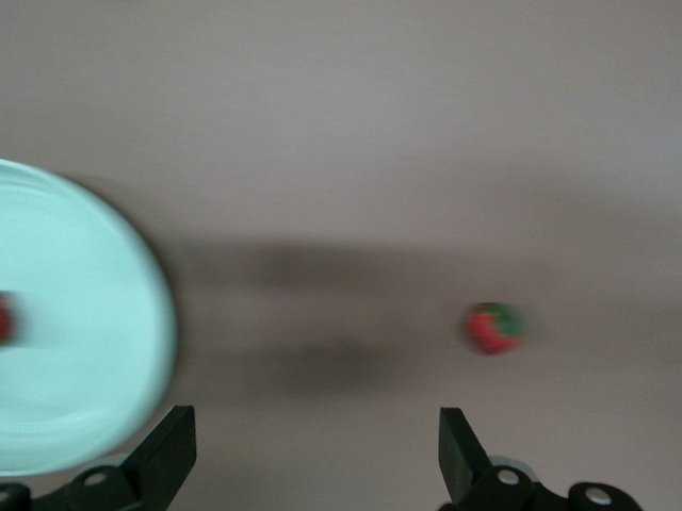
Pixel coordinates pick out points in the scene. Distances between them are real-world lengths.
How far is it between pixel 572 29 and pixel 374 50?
0.413 ft

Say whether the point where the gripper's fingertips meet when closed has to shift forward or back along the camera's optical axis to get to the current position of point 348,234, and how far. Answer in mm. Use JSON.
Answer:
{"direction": "forward", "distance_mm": 108}

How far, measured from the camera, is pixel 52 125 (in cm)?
24.8

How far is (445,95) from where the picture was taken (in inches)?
10.21

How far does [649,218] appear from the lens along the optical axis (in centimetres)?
28.4

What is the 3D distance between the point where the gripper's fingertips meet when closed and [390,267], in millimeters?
134

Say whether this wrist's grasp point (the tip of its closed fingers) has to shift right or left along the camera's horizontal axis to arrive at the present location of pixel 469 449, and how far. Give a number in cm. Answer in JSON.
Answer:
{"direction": "right", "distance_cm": 4.7}

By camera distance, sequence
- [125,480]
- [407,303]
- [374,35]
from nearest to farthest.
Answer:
[125,480], [374,35], [407,303]

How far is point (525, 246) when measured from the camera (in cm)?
28.2

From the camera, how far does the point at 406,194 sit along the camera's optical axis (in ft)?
0.885

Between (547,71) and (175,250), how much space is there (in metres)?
0.264

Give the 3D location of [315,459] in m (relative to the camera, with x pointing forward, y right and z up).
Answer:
(0.303, -0.021, -0.147)

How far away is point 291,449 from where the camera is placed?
300mm

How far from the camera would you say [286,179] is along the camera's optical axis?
26.3 cm

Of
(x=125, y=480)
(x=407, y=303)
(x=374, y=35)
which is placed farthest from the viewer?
(x=407, y=303)

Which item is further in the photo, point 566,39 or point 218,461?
point 218,461

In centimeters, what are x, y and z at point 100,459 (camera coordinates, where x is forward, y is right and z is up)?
(28.8, -17.1, -14.0)

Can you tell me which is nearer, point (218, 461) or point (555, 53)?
point (555, 53)

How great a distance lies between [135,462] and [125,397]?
0.181 metres

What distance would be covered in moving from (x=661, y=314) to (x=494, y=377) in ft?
0.426

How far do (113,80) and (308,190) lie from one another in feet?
0.437

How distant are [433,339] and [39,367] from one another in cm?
26.5

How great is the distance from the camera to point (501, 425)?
30.7 cm

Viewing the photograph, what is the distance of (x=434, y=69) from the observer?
0.256 m

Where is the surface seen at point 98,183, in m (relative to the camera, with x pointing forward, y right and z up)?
(0.256, -0.153, 0.048)

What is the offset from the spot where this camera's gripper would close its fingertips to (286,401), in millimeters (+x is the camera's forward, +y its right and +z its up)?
(128, -31, -38)
